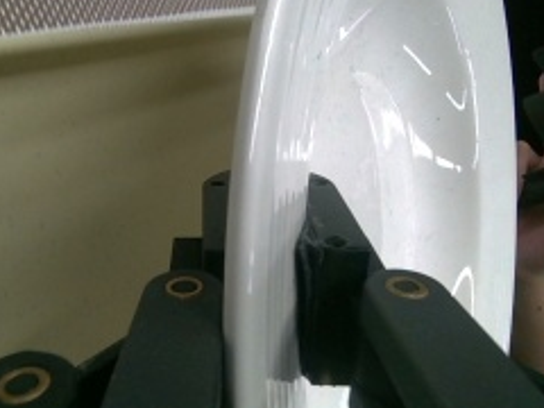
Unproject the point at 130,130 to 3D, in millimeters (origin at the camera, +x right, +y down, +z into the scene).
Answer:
(-39, -20, 131)

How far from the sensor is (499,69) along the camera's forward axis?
0.205 meters

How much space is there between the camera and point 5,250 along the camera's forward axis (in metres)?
0.096

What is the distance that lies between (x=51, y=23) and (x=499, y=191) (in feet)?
0.578

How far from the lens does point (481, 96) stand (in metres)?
0.201

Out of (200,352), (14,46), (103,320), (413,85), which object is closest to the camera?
(200,352)

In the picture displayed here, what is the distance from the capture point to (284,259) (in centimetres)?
7.9

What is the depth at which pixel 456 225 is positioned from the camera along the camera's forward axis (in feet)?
0.646

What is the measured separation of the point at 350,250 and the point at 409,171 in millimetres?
122

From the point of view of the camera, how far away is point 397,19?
0.179 meters

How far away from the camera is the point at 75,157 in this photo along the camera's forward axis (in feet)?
0.374

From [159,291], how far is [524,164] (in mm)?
425

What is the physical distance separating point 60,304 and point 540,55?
43.7 cm

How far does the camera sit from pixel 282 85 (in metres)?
0.074

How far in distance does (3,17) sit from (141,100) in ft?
0.134

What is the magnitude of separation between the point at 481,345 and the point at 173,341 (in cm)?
4.0

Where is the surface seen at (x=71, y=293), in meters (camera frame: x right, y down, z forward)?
(-0.046, 0.021, 0.108)

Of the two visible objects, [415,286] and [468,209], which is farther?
[468,209]

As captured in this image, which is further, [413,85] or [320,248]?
[413,85]

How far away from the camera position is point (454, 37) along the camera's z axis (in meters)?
0.190

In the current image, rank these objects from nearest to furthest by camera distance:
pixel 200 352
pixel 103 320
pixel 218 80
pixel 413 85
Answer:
pixel 200 352 < pixel 103 320 < pixel 218 80 < pixel 413 85

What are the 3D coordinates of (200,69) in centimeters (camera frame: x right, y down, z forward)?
(-2.4, -4.4, 16.0)

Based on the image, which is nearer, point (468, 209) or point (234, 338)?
point (234, 338)
